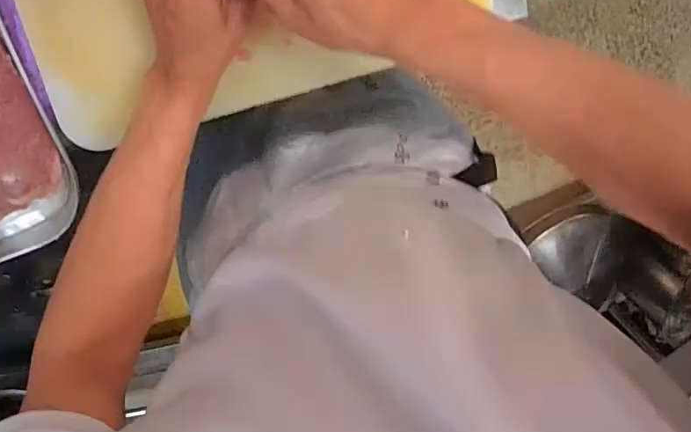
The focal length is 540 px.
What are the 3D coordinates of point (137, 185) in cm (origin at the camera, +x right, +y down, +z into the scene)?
(-14.2, -1.7, 35.2)

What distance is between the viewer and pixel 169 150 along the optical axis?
0.366 m

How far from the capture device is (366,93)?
0.585 meters

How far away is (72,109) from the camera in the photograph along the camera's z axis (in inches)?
15.70

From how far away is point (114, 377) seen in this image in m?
0.327

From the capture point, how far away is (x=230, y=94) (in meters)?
0.441

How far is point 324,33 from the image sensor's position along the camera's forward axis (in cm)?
29.7

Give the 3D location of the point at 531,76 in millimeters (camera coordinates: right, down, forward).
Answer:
(101, -70, 271)

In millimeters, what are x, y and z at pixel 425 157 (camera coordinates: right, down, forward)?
(78, -55, 517)

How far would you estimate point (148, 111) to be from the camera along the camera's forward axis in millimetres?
366

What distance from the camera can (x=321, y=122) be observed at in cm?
54.0

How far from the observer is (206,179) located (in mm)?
535
